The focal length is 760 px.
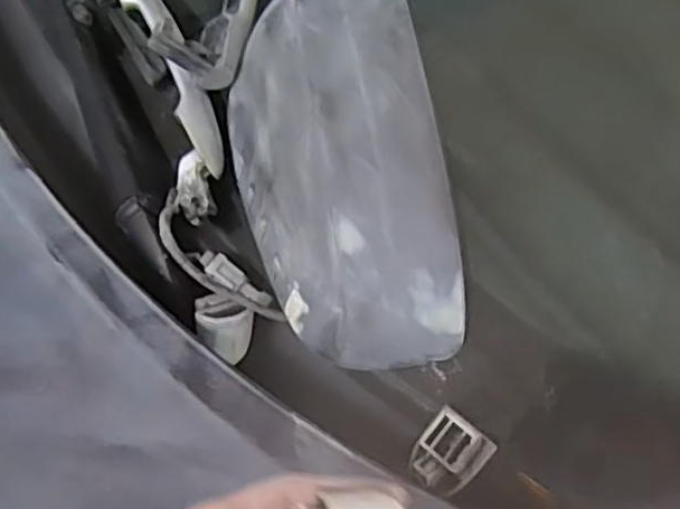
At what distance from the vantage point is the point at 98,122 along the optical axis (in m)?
0.517

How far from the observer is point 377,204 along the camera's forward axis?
1.343 feet

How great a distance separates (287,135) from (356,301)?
0.105 m

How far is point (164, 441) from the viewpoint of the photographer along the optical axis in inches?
15.24

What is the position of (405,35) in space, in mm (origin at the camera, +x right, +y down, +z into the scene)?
(41, -138, 475)

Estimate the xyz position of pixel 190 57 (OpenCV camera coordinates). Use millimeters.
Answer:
(-95, -126, 481)

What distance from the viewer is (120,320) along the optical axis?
0.420m

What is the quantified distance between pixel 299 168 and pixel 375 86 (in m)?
0.066

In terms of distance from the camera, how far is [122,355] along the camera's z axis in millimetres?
412

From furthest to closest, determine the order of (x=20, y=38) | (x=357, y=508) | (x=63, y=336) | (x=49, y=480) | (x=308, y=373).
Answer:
(x=20, y=38), (x=308, y=373), (x=63, y=336), (x=49, y=480), (x=357, y=508)

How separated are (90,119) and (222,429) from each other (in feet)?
0.827

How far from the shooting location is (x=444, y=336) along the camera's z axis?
1.387 ft

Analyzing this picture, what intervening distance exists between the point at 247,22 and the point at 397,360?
243 millimetres

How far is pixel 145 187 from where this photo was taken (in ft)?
1.584

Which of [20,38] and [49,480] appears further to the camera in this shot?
[20,38]

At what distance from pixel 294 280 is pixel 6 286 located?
16.9cm

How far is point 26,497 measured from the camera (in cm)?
37.7

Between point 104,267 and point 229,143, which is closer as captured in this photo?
point 104,267

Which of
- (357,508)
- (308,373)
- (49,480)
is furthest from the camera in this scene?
(308,373)

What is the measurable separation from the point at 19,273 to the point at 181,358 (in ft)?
0.379

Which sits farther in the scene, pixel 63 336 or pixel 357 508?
pixel 63 336

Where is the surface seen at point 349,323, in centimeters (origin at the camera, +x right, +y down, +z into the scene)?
(0.5, 3.8, 41.1)

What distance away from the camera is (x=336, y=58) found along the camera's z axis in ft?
1.445
